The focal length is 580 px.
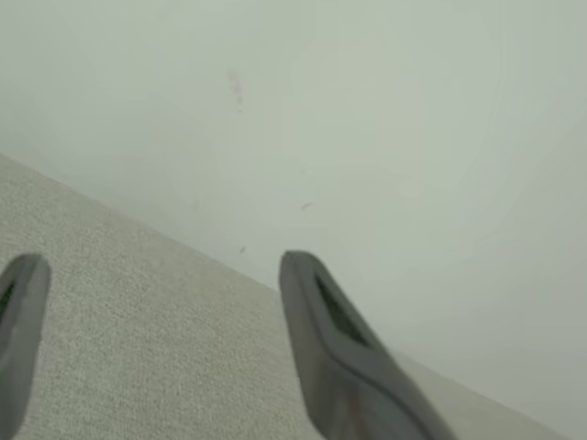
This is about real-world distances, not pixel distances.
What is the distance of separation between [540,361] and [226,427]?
778 mm

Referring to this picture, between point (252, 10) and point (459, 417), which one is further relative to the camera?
point (252, 10)

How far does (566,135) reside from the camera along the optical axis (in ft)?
2.507

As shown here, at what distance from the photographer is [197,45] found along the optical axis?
2.012 feet

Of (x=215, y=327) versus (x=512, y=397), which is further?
(x=512, y=397)

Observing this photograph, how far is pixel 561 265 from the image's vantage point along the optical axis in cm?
86.4

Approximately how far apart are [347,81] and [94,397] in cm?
50.7

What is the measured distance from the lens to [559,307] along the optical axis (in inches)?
35.48

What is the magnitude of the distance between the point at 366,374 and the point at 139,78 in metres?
0.589

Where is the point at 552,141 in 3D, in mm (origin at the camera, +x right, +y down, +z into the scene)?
(295, -92, 765)

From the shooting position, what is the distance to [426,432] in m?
0.073

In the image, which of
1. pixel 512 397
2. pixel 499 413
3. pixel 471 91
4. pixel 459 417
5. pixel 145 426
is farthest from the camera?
pixel 512 397

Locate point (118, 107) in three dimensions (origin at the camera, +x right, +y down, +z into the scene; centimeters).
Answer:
(-19.3, -12.7, 62.5)

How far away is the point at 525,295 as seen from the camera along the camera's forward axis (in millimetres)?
879

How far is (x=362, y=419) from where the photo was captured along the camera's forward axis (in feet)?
0.253

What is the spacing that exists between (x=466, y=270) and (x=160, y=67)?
48.4cm

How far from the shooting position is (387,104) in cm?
69.6

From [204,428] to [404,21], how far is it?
51.3 centimetres

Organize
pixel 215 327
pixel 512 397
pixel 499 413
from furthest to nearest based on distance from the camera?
pixel 512 397, pixel 499 413, pixel 215 327

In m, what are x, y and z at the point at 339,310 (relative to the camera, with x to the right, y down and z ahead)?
(0.007, 0.014, 0.093)

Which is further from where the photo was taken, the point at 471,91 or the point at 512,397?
the point at 512,397

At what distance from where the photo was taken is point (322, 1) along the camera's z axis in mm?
623

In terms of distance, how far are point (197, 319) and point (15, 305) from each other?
27.7 cm
